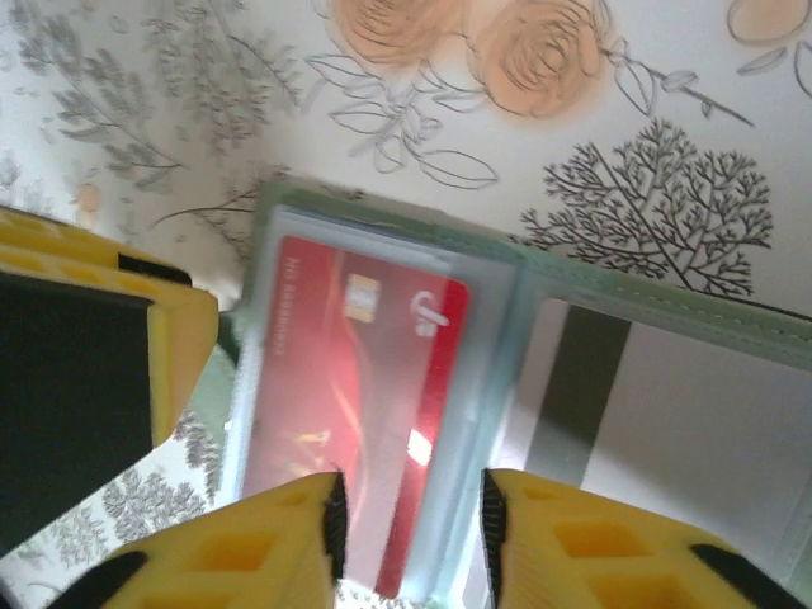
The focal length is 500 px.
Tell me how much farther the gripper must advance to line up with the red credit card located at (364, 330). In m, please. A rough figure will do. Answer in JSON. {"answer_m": 0.04}
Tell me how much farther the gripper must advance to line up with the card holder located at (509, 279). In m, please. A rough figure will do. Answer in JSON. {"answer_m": 0.04}
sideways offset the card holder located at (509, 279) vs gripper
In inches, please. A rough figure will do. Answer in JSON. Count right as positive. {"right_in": 1}
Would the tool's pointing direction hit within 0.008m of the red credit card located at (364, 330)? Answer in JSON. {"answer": false}
